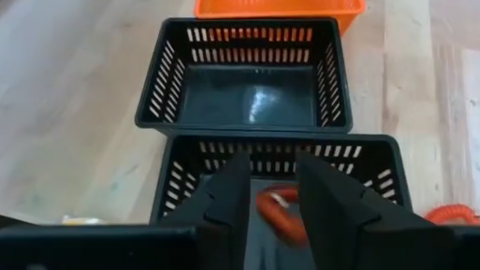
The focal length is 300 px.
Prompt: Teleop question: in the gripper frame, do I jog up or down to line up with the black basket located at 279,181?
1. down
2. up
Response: 1. down

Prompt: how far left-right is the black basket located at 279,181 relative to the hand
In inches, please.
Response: Right by 0.7 in

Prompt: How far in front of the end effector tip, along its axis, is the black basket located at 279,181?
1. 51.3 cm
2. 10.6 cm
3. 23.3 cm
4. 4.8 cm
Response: 2. 10.6 cm

